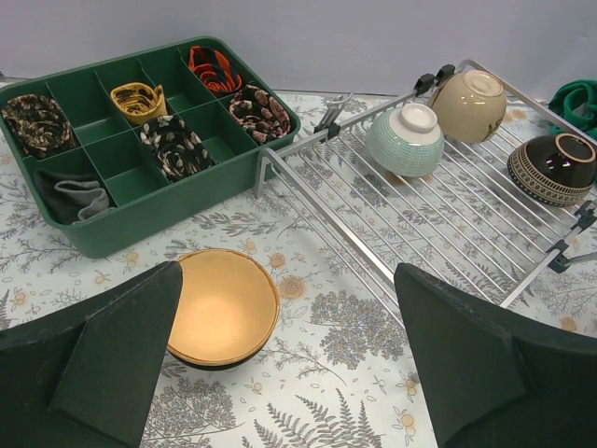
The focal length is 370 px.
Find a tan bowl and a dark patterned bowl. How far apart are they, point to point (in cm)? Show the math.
Tan bowl: pixel (229, 305), depth: about 37.8 cm
Dark patterned bowl: pixel (552, 168), depth: about 47.7 cm
Difference in the image plane: about 43.9 cm
Depth difference = 47.7 - 37.8 = 9.9 cm
Distance = sqrt(difference in the image plane^2 + depth difference^2) = sqrt(43.9^2 + 9.9^2) = 45.0 cm
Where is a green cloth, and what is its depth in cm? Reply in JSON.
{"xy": [573, 103], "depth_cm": 61.5}
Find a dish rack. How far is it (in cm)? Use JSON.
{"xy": [461, 223], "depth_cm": 52.0}
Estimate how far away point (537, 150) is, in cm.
49.4
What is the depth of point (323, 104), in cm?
62.1
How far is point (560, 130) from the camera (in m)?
0.61
